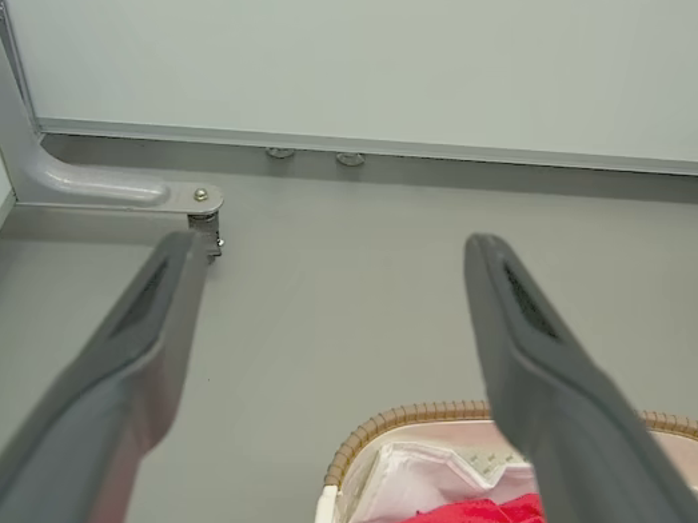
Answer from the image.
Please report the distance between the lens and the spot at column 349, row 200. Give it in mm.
around 810 mm
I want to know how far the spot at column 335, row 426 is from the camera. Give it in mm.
around 593 mm
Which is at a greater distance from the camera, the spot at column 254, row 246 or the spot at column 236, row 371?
the spot at column 254, row 246
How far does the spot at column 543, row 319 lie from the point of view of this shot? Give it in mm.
around 92 mm
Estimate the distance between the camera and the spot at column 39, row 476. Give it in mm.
around 67 mm
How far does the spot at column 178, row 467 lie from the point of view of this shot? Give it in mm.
around 550 mm
